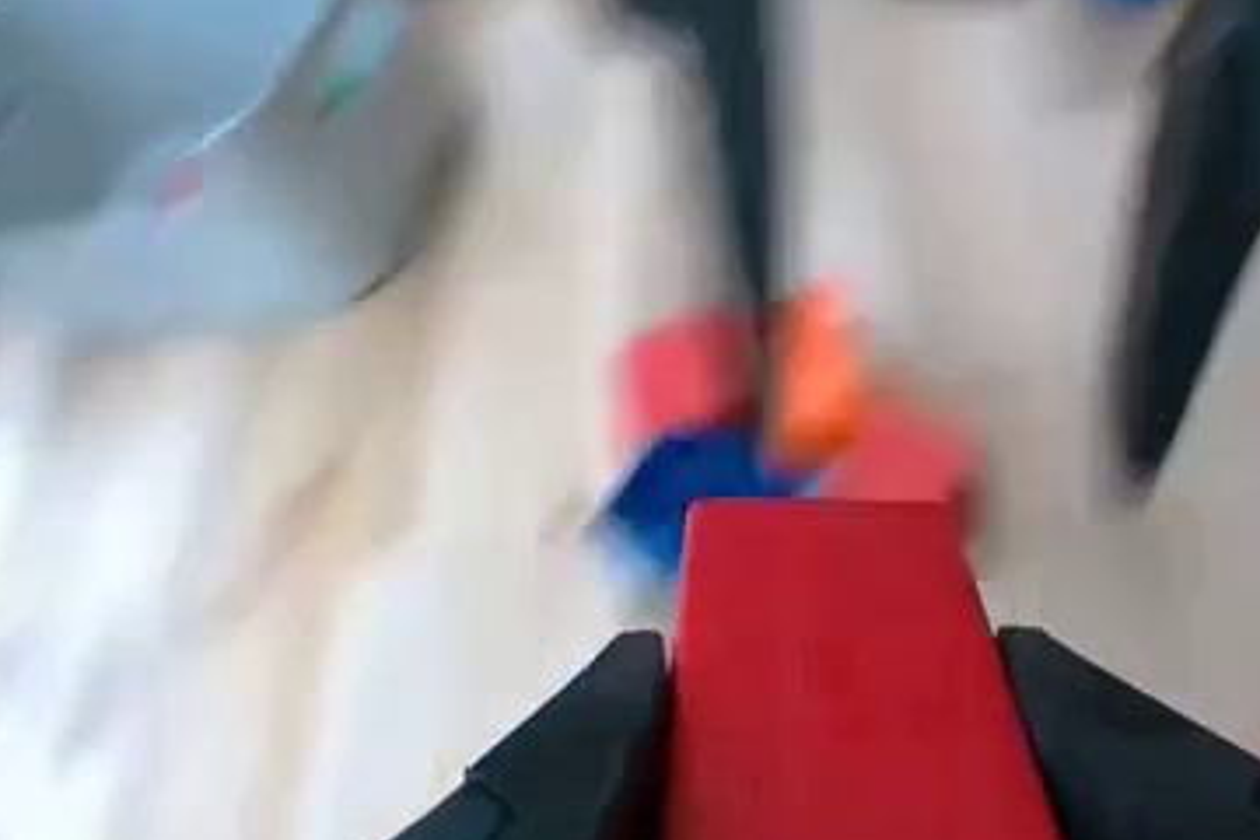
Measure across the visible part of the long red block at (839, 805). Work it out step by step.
Real size: about 2.7 cm
Opposite edges: (666, 805), (1048, 805)
Apparent size = 1048 - 666 = 382 px
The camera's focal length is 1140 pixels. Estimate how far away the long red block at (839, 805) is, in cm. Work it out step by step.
Depth = focal length * real size / apparent size = 1140 * 2.7 / 382 = 8.1 cm
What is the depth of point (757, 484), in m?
0.280
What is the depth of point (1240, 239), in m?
0.132
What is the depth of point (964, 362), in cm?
30.7
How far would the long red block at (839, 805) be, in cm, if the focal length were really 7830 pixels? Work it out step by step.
Depth = focal length * real size / apparent size = 7830 * 2.7 / 382 = 55.3 cm
